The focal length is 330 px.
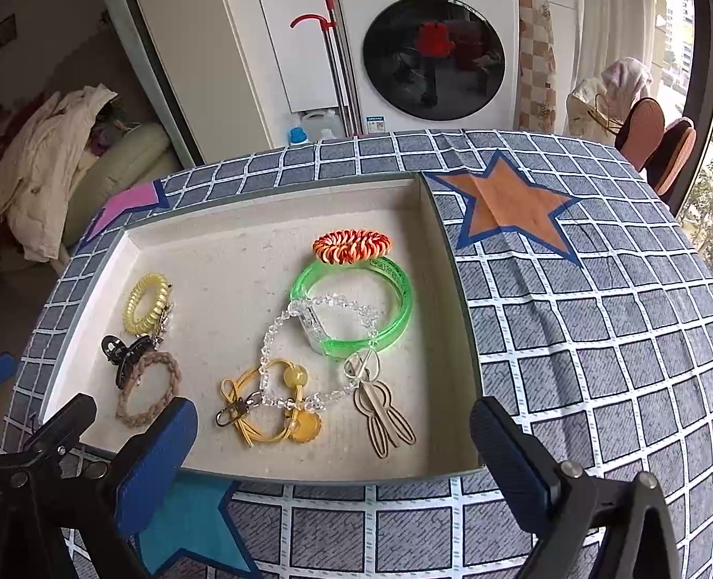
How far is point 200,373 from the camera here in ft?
0.618

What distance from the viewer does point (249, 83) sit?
0.760 m

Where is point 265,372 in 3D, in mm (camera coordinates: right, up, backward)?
(-52, -48, -179)

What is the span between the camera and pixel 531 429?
0.483 ft

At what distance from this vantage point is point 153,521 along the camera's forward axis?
0.425 feet

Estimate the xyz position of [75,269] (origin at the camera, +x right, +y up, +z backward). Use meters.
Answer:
(-0.358, 0.033, -0.301)

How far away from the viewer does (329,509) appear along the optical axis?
5.32 inches

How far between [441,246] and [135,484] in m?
0.192

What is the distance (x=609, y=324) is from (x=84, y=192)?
1128mm

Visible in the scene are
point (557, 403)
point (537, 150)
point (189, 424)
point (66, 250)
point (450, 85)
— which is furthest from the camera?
point (450, 85)

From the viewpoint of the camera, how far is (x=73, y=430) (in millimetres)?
102

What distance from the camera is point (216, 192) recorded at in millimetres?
332

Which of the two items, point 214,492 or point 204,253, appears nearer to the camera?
point 214,492

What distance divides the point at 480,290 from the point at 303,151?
0.256 m

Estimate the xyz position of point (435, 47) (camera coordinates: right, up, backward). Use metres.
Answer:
(0.283, 0.816, -0.848)

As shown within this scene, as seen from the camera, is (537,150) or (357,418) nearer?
(357,418)

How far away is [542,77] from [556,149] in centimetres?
99.2

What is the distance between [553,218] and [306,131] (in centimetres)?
111.3

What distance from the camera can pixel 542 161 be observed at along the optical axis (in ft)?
0.978

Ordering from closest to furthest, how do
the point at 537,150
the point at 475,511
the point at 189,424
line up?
1. the point at 189,424
2. the point at 475,511
3. the point at 537,150

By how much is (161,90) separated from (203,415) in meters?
1.053

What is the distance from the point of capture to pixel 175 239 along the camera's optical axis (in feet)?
0.914

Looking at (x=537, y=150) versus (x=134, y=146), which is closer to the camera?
(x=537, y=150)
